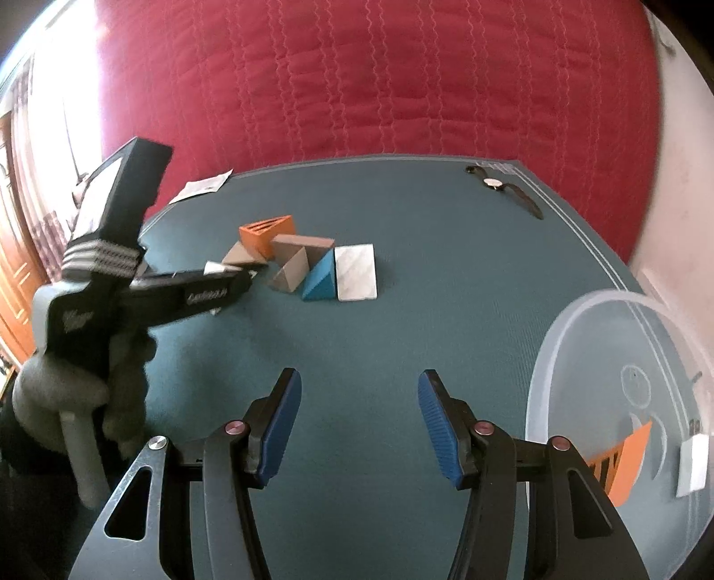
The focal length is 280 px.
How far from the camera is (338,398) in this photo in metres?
0.152

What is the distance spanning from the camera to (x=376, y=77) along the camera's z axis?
40.7 cm

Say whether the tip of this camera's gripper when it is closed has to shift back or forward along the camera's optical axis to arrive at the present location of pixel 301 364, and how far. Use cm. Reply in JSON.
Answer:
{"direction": "forward", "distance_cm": 4.2}

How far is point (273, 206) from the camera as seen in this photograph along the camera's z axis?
1.195 feet

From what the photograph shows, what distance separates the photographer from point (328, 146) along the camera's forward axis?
0.518m

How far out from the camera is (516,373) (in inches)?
5.80

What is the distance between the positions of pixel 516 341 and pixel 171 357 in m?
0.261

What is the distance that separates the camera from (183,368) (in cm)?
17.4

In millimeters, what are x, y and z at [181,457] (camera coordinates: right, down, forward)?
(-54, 48, 63)

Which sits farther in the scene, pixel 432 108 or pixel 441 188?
pixel 432 108

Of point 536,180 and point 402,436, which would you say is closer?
point 402,436

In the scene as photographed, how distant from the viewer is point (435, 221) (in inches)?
11.34

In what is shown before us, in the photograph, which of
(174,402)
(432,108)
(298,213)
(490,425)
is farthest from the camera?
(432,108)

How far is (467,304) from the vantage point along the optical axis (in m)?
0.195

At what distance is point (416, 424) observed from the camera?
0.444 feet

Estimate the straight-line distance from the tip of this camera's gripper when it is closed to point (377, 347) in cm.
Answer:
4.9

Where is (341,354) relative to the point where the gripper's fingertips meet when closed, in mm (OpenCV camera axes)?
(-11, -3, 46)

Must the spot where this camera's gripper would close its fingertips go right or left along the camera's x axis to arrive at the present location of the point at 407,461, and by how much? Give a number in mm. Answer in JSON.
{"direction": "right", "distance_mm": 24}

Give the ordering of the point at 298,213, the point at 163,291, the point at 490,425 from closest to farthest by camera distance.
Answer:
the point at 490,425, the point at 163,291, the point at 298,213

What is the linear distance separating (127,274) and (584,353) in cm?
27.3

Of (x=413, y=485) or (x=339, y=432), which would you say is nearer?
(x=413, y=485)

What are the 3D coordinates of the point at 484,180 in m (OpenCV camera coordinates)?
(0.195, -0.188, 0.360)

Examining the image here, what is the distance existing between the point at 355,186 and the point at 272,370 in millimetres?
307

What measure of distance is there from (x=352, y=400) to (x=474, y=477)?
0.096m

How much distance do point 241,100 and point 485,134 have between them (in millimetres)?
530

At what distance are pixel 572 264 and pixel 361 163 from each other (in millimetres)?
397

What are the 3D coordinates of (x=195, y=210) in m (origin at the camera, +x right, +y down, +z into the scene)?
(-0.296, -0.169, 0.421)
